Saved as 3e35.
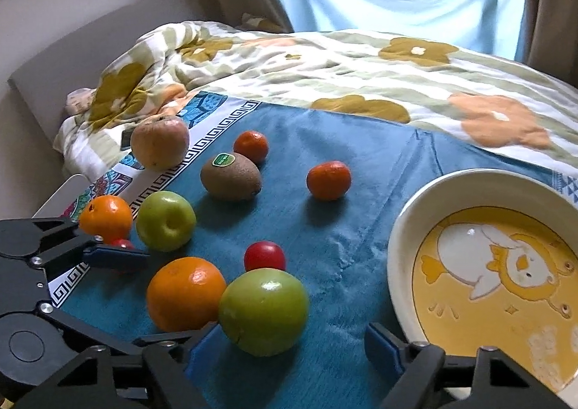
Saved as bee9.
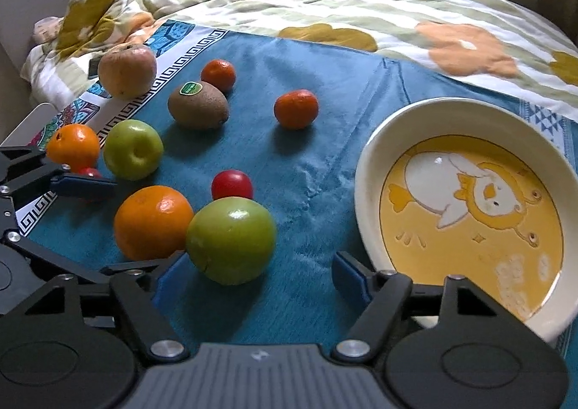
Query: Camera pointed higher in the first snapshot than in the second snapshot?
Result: yes
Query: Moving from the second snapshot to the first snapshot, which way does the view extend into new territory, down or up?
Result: up
